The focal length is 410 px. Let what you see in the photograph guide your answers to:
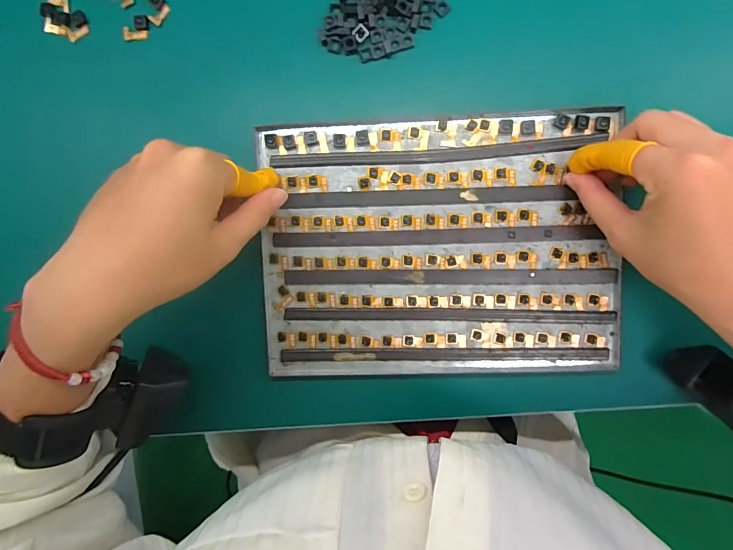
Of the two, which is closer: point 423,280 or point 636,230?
point 636,230

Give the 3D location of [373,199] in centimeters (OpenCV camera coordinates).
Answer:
(0.5, -5.3, 29.4)

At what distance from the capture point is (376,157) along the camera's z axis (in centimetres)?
29.2

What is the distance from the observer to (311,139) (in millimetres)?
293

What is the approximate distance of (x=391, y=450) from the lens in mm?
267

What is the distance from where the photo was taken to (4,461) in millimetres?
215

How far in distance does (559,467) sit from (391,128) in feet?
0.845

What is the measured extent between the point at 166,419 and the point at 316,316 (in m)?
0.123

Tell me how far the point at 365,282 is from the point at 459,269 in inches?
2.67

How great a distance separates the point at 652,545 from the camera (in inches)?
9.13

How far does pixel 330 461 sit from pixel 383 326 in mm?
97

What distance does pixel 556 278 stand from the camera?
29.1 cm

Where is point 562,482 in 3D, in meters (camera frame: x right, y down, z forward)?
(0.124, 0.131, 0.261)

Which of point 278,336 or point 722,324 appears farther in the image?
point 278,336

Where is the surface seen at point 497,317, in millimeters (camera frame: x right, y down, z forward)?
(94, 30, 296)

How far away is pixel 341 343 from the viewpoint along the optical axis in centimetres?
30.5

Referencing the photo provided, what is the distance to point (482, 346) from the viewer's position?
29.9cm

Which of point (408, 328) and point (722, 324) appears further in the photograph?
point (408, 328)

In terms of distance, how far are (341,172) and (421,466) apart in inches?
7.87

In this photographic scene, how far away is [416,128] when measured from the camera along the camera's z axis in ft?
0.942

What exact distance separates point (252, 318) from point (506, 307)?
0.633 feet
